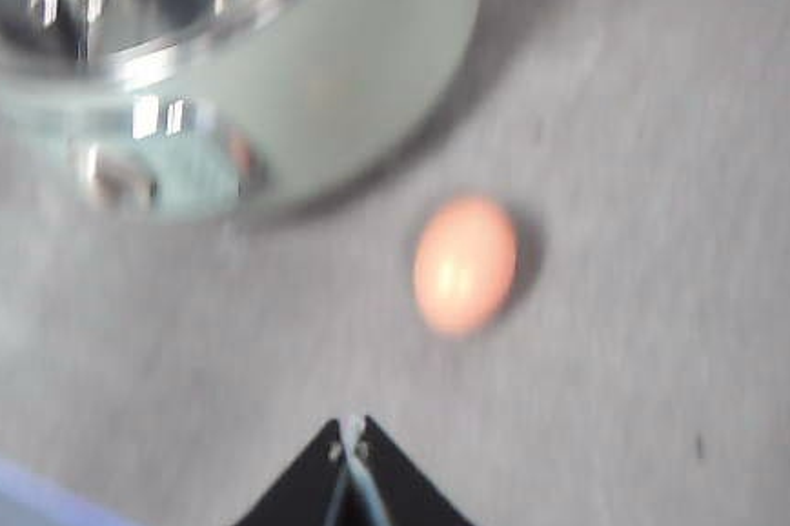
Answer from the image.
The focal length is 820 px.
Splitting the image down the middle and listing items per half, on which half's list, left or right, does the shiny pot seen at (213, 28) appear?
Left.
If an object at the centre and the shiny pot seen at (213, 28) were listed from right to left, would the shiny pot seen at (213, 28) be listed after or before the centre object?
After.
